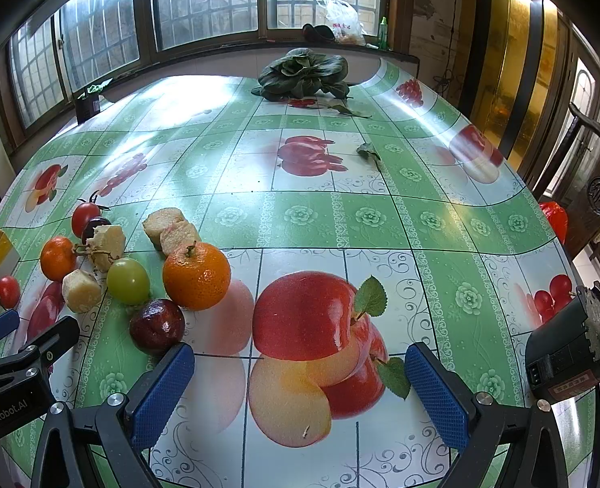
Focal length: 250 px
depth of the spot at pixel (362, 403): 92 millimeters
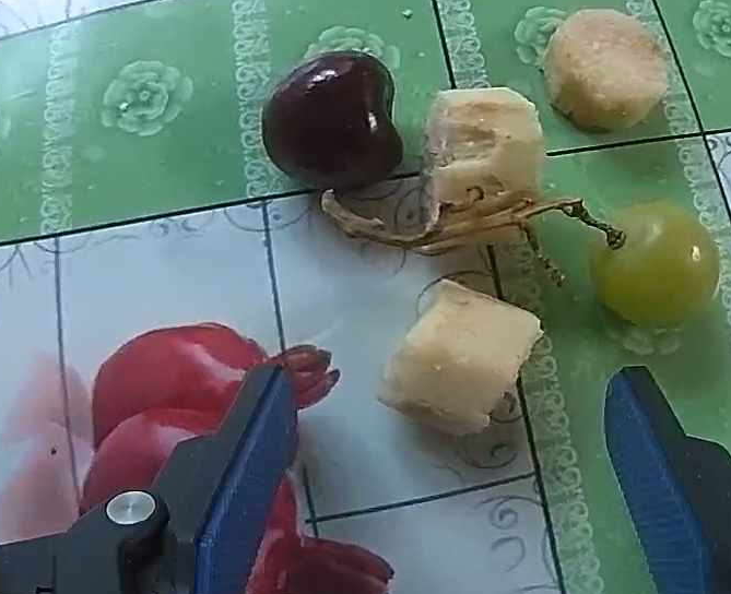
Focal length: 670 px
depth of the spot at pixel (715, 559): 69 millimeters
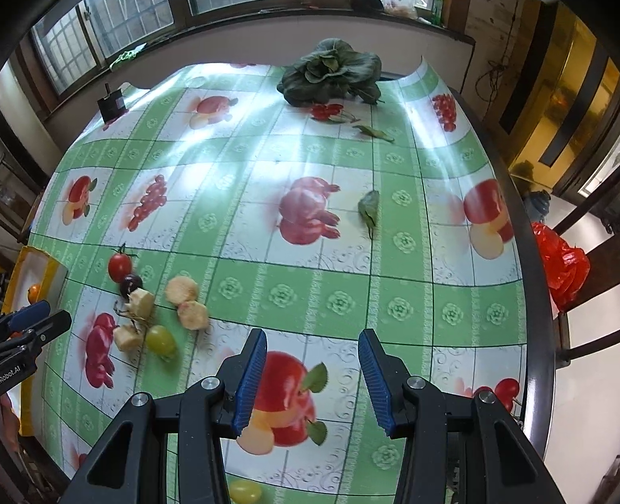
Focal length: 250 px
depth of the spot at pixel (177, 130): 340 millimeters
